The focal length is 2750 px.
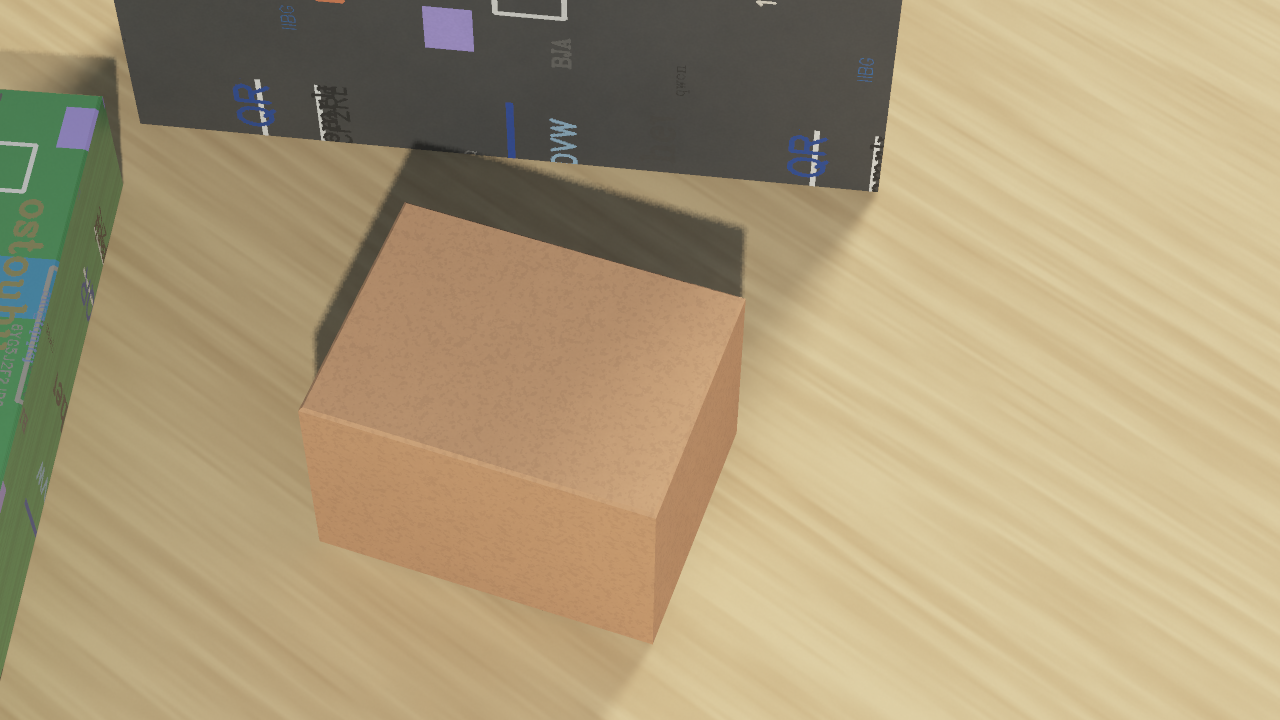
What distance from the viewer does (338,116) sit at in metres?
0.74

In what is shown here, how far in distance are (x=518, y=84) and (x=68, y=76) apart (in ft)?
0.44

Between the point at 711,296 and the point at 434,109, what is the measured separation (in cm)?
12.3

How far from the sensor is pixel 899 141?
753mm

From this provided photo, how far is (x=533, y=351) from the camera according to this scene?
64.0 centimetres

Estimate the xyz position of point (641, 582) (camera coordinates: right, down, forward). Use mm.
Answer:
(0, 52, 639)

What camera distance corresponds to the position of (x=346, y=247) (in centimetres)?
73.1

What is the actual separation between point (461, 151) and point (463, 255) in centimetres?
9.8

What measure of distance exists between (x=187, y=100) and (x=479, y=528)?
0.17m

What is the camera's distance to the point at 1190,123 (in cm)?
75.8

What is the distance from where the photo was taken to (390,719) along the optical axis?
0.65 m

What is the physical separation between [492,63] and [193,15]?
79mm

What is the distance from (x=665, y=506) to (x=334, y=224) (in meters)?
0.16

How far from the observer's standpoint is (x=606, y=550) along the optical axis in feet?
2.08

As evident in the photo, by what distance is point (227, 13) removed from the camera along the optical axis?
2.337 ft

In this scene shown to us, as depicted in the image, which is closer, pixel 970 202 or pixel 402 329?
pixel 402 329

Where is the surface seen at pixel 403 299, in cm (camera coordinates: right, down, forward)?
(-5.6, -1.4, 64.8)

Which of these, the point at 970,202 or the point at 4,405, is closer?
the point at 4,405

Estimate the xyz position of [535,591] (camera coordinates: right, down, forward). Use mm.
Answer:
(-25, 56, 660)

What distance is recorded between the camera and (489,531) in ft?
2.11
